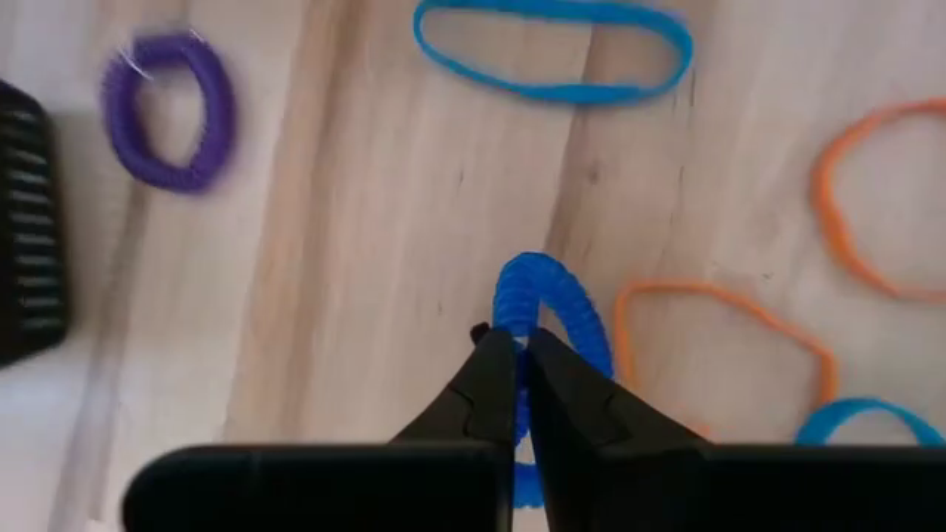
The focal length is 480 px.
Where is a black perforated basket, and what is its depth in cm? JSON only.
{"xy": [34, 296], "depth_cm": 15.8}
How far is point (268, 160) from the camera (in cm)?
16.0
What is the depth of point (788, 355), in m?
0.134
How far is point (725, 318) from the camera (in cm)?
13.7
